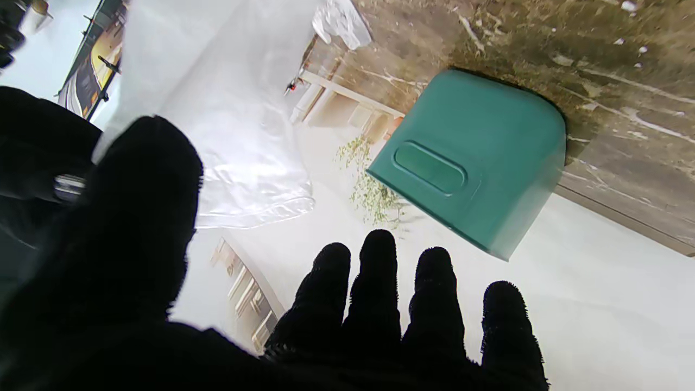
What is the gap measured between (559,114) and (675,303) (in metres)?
0.387

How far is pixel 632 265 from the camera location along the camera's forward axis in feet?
1.494

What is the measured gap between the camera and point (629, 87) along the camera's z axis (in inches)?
7.64

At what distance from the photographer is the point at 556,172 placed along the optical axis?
0.350m

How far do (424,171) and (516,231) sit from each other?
5.64 inches

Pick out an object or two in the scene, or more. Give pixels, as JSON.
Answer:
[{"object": "film", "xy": [227, 135]}]

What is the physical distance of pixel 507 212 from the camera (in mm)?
275

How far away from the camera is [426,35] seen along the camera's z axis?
11.55 inches

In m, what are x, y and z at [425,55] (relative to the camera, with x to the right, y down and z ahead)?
(0.085, -0.165, 0.337)

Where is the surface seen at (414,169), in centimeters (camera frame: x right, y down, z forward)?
(6.2, -3.0, 29.4)

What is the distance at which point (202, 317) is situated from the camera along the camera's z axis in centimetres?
109.4

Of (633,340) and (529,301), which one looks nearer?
(633,340)

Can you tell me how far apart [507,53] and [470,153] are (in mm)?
85

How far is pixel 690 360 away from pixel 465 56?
513mm

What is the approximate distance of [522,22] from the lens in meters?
0.199

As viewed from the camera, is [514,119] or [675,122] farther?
[514,119]

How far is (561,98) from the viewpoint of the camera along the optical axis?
9.96 inches

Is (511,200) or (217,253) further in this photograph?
(217,253)
